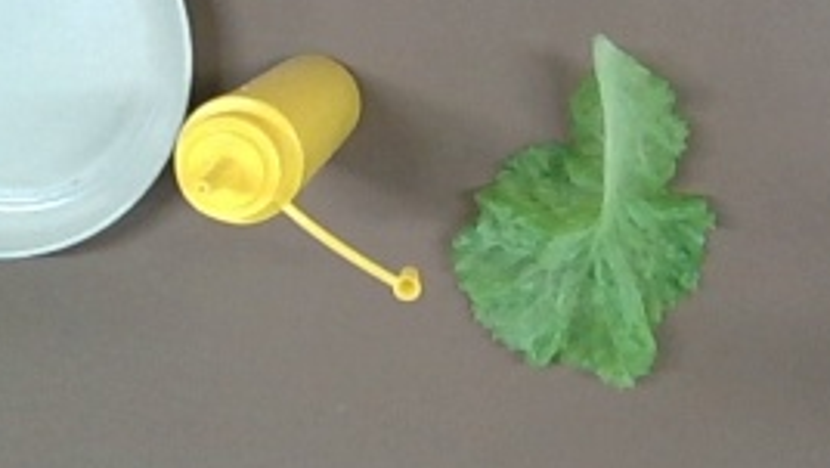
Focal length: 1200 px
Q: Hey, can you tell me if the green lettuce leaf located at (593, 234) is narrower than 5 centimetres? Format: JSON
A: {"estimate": false}
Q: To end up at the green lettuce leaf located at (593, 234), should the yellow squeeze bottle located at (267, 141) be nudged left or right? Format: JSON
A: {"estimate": "right"}
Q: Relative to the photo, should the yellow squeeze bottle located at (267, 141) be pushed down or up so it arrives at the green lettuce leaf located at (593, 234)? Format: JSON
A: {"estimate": "down"}
